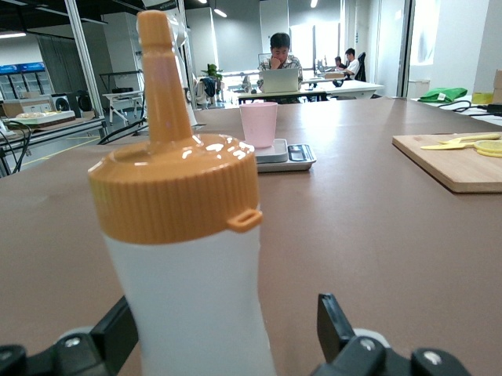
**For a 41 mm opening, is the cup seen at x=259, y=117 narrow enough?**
Nope.

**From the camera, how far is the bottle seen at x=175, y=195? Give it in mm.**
81 mm.

